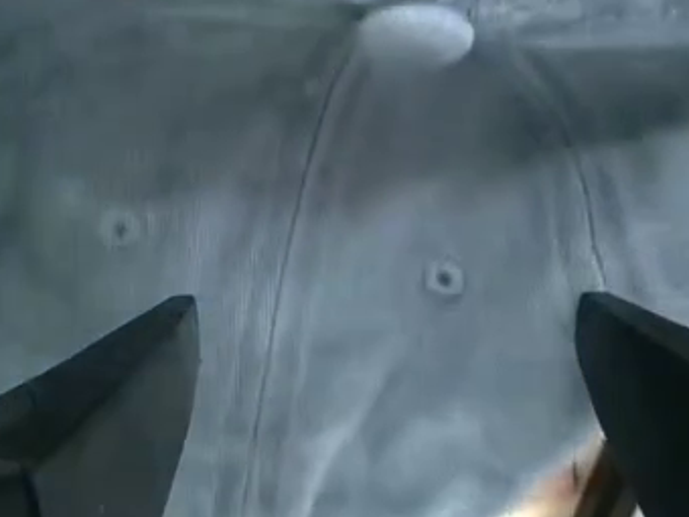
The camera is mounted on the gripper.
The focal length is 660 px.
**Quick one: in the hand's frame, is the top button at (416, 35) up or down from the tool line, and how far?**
up 4.6cm

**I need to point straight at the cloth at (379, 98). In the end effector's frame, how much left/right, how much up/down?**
left 0.4cm / up 3.4cm

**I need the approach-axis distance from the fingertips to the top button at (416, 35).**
around 1.9cm

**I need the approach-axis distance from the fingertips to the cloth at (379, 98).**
around 2.4cm

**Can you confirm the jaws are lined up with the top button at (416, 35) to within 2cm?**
no

